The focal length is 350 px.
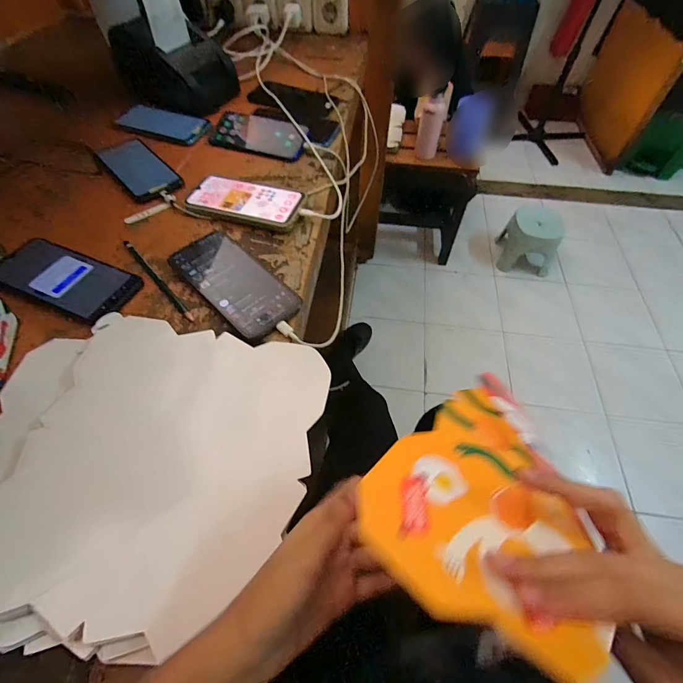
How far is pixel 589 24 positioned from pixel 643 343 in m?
1.817

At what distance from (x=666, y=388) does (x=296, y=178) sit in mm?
1498

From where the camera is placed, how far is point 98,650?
23.0 cm

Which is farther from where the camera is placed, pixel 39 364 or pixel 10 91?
pixel 10 91

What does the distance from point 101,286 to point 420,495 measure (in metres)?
0.417

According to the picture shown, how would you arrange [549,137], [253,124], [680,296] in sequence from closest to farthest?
[253,124]
[680,296]
[549,137]

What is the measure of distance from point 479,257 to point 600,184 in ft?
4.274

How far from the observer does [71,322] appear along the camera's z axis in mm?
383

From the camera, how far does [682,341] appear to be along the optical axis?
157.6cm

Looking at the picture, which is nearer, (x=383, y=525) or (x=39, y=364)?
(x=383, y=525)

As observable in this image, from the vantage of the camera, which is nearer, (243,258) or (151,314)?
(151,314)

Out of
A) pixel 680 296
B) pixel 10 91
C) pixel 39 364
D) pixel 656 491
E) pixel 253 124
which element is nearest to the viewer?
pixel 39 364

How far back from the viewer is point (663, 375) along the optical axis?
1282 millimetres

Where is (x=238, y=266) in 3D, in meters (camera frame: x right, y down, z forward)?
(-0.126, -0.091, 0.424)

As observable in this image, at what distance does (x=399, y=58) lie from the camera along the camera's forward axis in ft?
4.167

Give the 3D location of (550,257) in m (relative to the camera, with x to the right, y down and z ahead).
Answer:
(0.895, -0.362, 1.488)

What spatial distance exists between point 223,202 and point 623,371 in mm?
1476

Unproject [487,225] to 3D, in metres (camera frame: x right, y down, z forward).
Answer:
(0.726, -0.576, 1.723)

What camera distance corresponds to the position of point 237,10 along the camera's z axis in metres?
0.824

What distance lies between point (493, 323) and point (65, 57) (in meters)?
1.520

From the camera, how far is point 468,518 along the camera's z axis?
0.610 feet

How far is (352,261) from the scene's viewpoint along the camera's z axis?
1.407 meters

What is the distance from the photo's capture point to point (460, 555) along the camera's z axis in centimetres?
17.2
